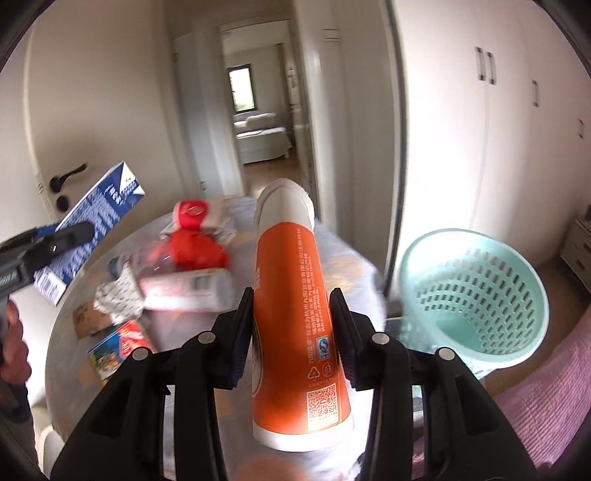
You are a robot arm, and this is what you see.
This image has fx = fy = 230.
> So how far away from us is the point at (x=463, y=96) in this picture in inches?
Approximately 17 inches
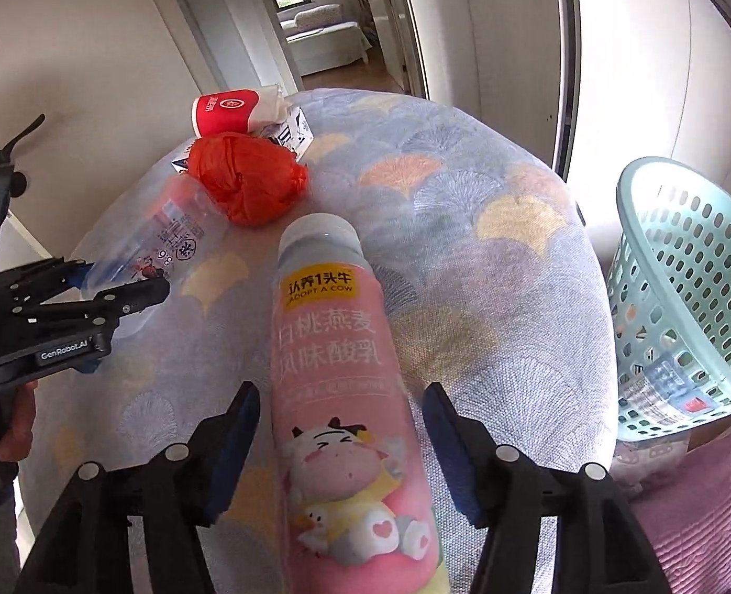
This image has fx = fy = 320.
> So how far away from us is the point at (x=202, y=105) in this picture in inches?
Approximately 8 inches
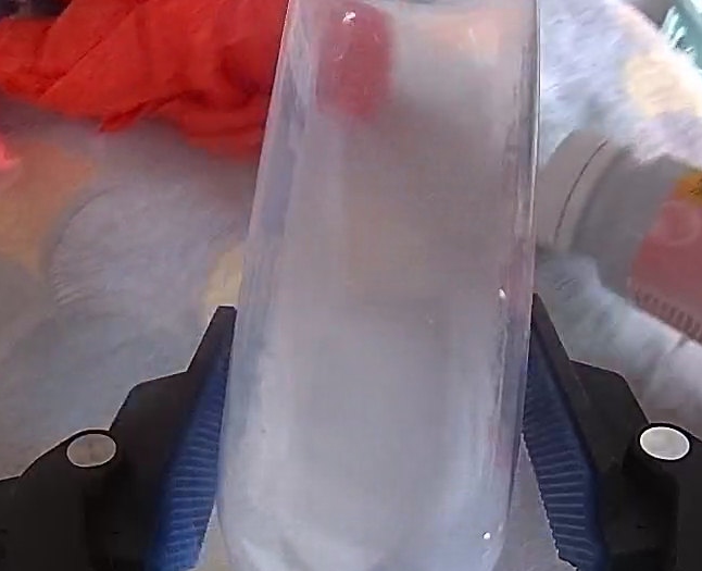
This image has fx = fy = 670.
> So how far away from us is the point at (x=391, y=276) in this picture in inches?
Approximately 4 inches
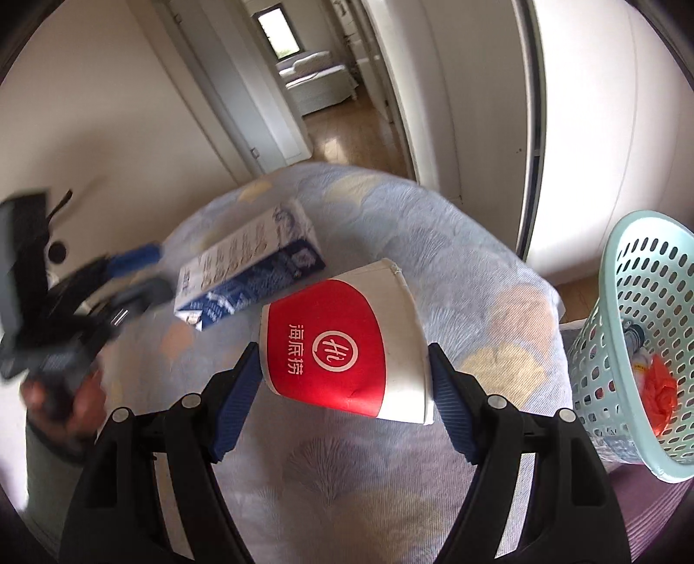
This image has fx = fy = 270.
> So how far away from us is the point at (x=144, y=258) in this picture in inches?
Approximately 7 inches
